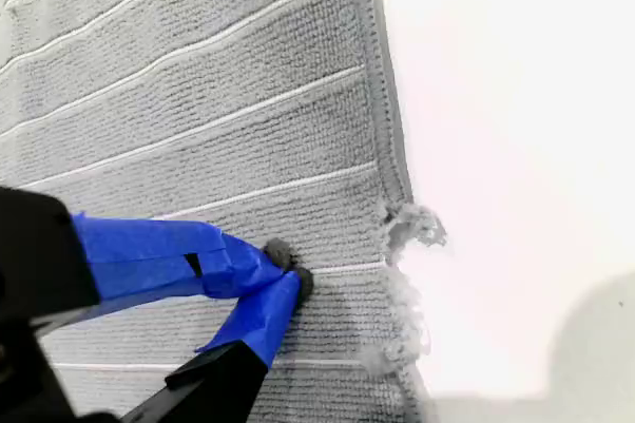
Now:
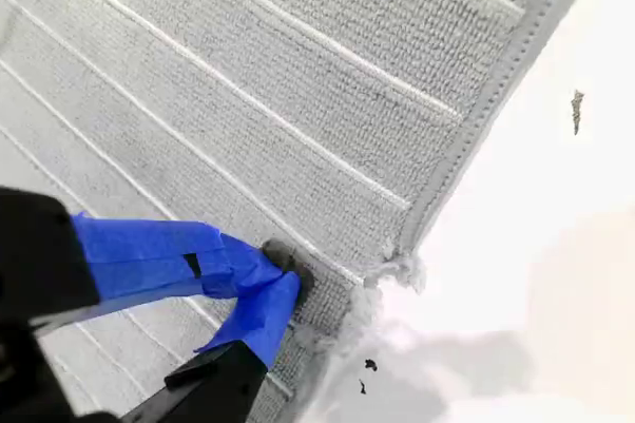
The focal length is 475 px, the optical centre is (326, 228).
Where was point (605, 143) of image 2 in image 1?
out of view
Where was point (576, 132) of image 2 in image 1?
out of view
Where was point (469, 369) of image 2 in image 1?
out of view
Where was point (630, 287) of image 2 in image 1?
out of view
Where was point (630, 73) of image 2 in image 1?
out of view
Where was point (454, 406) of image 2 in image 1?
out of view
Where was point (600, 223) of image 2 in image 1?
out of view
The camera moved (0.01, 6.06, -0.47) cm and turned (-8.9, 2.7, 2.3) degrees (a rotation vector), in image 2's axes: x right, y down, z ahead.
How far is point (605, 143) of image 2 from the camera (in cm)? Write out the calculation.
Same point in image 1: out of view, so can't triangulate
Depth by eye ≈ 11.2 cm
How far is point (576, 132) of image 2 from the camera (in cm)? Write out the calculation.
Same point in image 1: out of view, so can't triangulate
Depth by eye ≈ 11.4 cm
